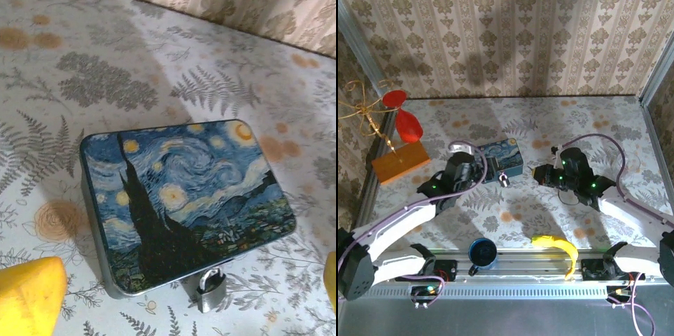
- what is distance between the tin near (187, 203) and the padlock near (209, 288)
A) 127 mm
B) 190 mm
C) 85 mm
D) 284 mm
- C
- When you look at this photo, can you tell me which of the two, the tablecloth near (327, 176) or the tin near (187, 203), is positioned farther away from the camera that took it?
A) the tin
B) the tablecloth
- B
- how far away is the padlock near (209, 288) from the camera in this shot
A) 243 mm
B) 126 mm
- A
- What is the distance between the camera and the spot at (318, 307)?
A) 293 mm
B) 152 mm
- A
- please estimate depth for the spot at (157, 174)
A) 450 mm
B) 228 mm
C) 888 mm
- B
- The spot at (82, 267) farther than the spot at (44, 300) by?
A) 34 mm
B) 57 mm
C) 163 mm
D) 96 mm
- C
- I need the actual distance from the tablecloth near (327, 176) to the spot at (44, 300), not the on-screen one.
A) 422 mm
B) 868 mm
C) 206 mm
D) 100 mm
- A
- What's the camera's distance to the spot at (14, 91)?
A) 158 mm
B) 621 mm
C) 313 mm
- C
